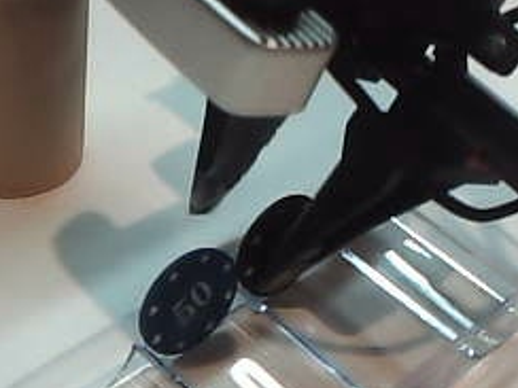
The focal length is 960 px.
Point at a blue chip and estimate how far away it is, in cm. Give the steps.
Location: (187, 302)
Endpoints: (146, 343), (230, 259)
Size in pixels = √((230 - 146)² + (343 - 259)²) = 119 px
Real size ≈ 3.7 cm
Distance = focal length × real size / size in pixels = 960 × 3.7 / 119 = 29.8 cm
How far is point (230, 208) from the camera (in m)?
0.363
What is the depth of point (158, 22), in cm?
22.4
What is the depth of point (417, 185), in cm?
27.8
